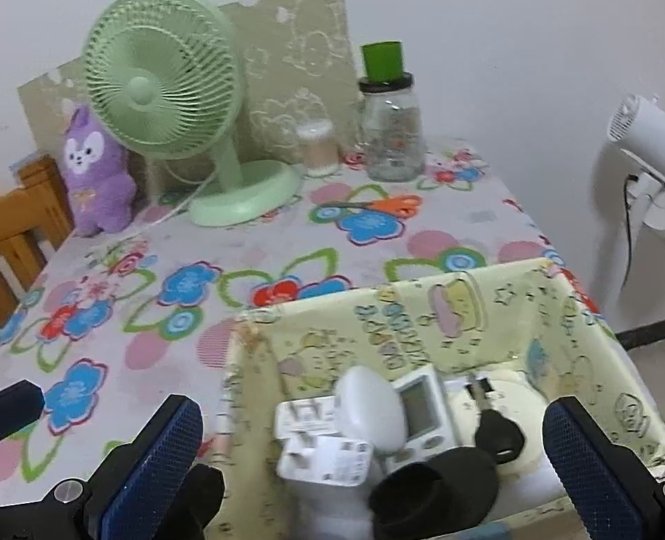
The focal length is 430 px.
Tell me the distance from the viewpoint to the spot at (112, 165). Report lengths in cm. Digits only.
59.3
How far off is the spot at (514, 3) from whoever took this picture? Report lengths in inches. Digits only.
21.0
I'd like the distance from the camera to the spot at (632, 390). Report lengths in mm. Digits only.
152
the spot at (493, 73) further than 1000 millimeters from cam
no
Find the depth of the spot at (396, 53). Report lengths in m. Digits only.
0.474
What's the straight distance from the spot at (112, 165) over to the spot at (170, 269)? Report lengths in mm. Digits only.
240
